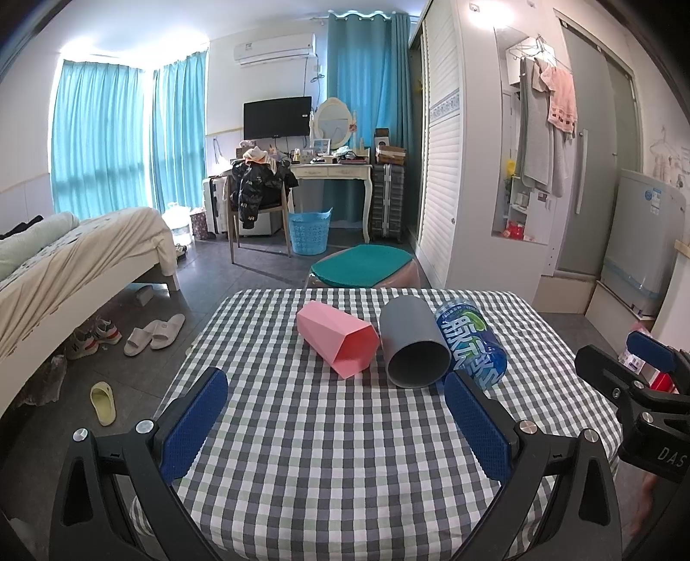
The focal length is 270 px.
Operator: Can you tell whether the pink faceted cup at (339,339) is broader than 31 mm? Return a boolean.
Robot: true
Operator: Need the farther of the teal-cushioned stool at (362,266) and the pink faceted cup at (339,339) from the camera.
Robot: teal-cushioned stool
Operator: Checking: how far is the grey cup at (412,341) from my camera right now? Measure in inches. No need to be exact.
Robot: 10
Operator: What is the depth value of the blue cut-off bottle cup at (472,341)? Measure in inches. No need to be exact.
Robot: 10
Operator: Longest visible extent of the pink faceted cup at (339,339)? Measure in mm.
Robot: 109
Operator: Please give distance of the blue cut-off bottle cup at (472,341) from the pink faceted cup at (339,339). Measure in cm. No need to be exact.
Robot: 14
